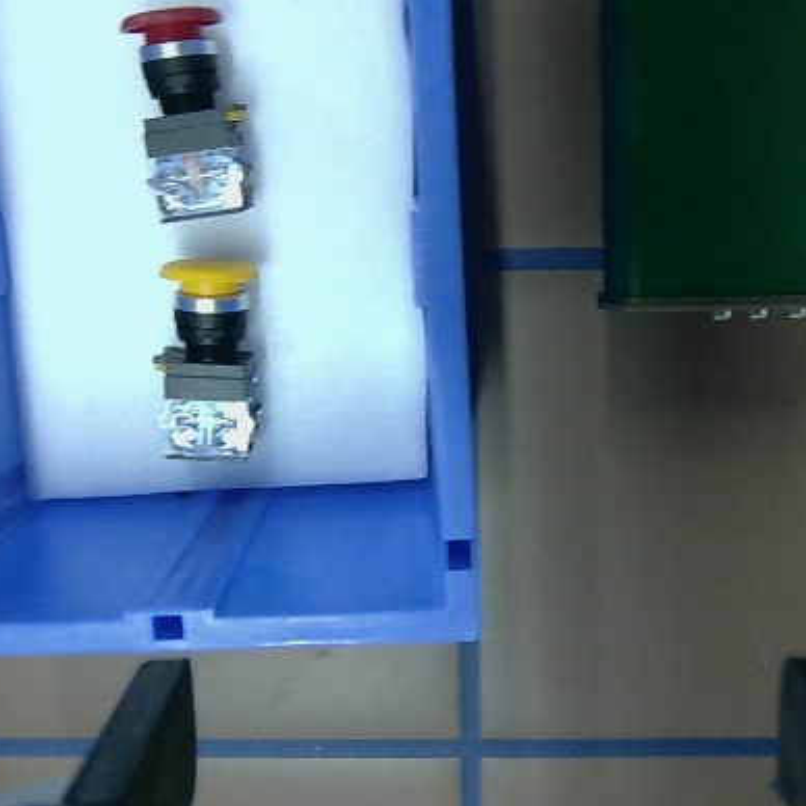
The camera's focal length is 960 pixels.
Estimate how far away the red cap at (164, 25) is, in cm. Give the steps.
True size ≈ 3.8 cm
Edge pixels: (123, 30), (220, 19)
Size in the image = √((220 − 123)² + (30 − 19)²) = 98 px
Distance from the camera = focal length × true size / size in the image = 960 × 3.8 / 98 = 37.2 cm
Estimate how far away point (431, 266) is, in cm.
32.6
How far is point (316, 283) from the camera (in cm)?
39.6
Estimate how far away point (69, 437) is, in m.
0.418
